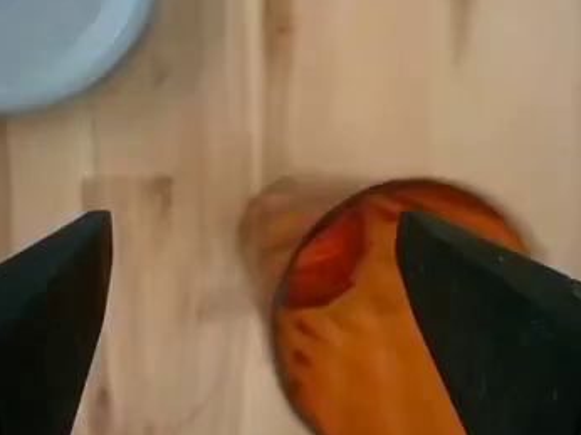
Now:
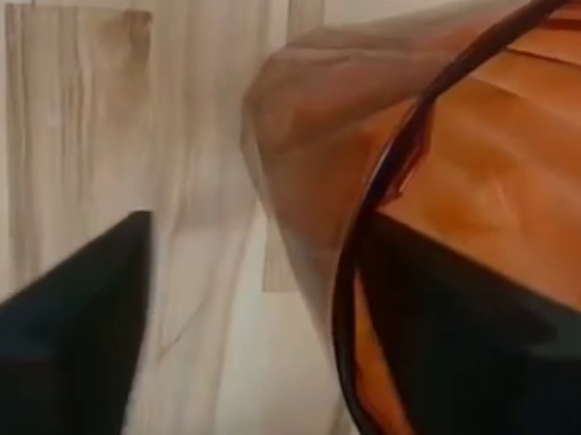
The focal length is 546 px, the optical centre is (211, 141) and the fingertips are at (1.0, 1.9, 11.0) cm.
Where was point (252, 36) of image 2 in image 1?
[240, 184]
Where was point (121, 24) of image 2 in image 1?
[154, 185]
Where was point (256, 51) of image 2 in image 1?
[244, 193]
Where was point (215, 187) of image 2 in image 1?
[223, 289]
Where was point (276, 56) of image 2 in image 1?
[256, 198]
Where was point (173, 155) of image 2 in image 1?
[193, 270]
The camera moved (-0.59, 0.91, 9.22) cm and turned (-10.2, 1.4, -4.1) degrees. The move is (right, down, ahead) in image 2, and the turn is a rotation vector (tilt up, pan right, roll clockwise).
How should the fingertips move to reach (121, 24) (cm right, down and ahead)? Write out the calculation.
Same point in image 1: (154, 185)
Lens distortion: small
Corrected for the turn = (154, 185) rotated by (10.2, -1.4, 4.1) degrees = (141, 83)
Shift in y = 83 - 24 = 59 px
Pixels from centre = 83 - 141 = -58 px
Depth = (focal length · move down - pixels from centre · move ahead) / shift = (546 · 0.91 - (-58) · 9.22) / 59 = (496.86 - (-534.76)) / 59 = 1031.62 / 59 = 17.5 cm
Right of the camera = (x - centre x) · depth / focal length = (121 - 211) · 17.5 / 546 = -2.9 cm
Down from the camera = (y - centre y) · depth / focal length = (24 - 141) · 17.5 / 546 = -3.8 cm
From the fingertips = (right, down, depth) - fingertips = (-2.9, -3.8, 17.5) - (1.0, 1.9, 11.0) = (-3.9, -5.7, 6.5) cm
If I closed now, would that point be between the fingertips? no
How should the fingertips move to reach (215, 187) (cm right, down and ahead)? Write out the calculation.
Same point in image 1: (223, 289)
Lens distortion: small, but there's too little parallax to triangulate reliably
Depth ≈ 18.8 cm
Right of the camera = (x - centre x) · depth / focal length = (215 - 211) · 18.8 / 546 = 0.1 cm
Down from the camera = (y - centre y) · depth / focal length = (187 - 141) · 18.8 / 546 = 1.6 cm
From the fingertips = (right, down, depth) - fingertips = (0.1, 1.6, 18.8) - (1.0, 1.9, 11.0) = (-0.9, -0.3, 7.8) cm
If I closed now, would that point be between the fingertips? no
